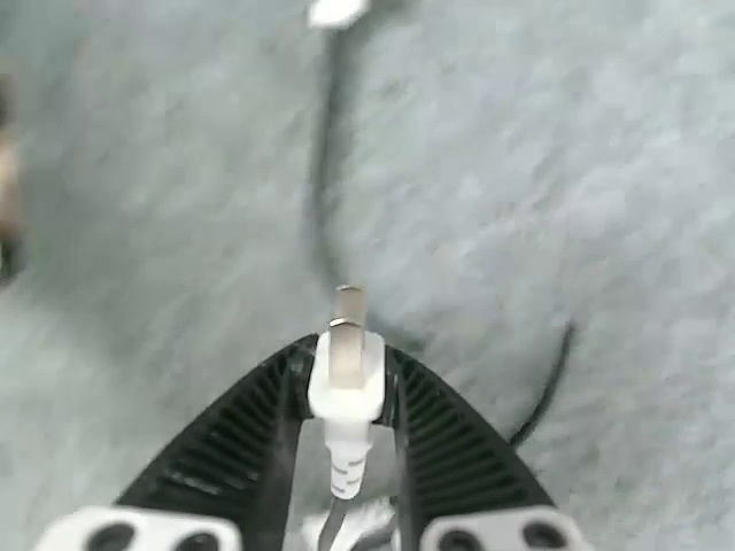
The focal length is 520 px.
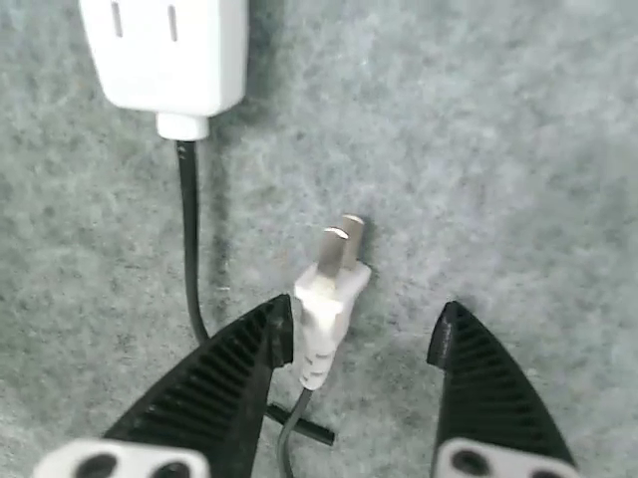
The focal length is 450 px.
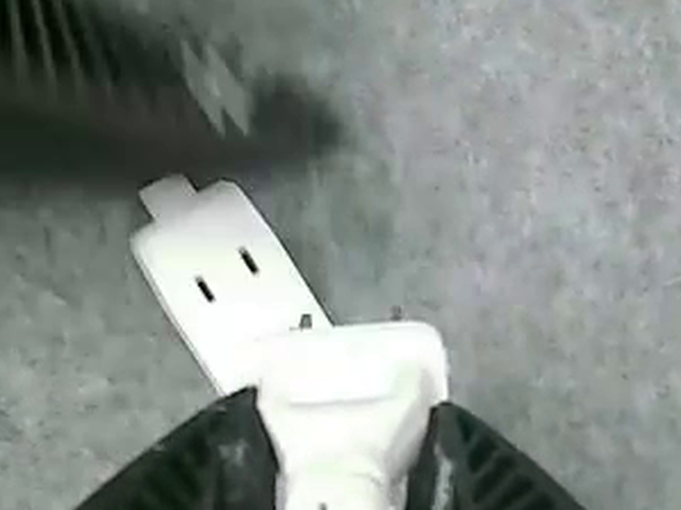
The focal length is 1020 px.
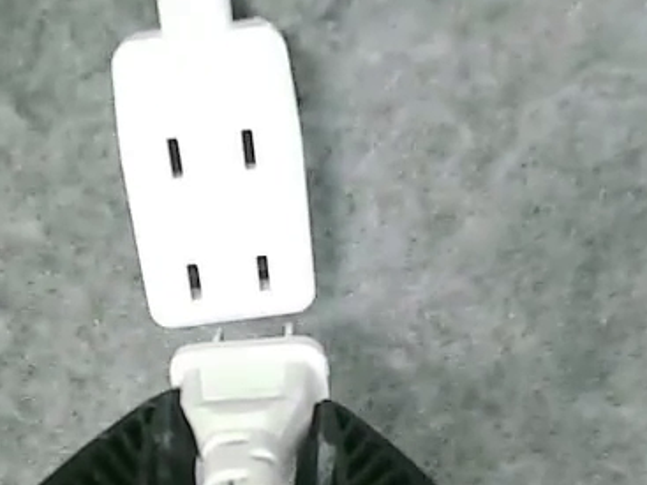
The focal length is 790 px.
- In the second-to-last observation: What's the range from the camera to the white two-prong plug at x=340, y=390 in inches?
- That's 5.0 in.
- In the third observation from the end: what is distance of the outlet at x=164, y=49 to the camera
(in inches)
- That's 3.6 in.
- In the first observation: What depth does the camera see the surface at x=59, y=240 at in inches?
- That's 7.5 in.
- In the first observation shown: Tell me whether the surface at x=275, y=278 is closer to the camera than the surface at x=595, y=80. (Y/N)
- N
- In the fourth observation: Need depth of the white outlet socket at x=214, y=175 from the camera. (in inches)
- 5.2 in, roughly.
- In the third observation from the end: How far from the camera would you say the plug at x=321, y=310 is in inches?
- Around 4.7 in.
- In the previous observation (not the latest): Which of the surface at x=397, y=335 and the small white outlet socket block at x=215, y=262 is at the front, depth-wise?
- Going with the surface at x=397, y=335.
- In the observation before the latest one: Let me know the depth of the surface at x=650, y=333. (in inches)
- 11.3 in, roughly.
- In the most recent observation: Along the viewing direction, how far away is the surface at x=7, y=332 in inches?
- Close to 6.2 in.
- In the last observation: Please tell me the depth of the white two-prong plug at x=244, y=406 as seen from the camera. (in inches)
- Estimated at 4.8 in.
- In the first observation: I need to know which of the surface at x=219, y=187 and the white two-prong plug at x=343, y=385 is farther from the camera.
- The more distant is the surface at x=219, y=187.
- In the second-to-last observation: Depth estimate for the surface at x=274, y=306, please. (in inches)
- Somewhere near 9.4 in.
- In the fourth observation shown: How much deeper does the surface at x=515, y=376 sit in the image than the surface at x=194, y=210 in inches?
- I'd say 1.5 in.
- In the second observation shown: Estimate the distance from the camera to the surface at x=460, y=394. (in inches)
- Its depth is about 3.6 in.
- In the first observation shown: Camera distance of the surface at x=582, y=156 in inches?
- It's 6.6 in away.
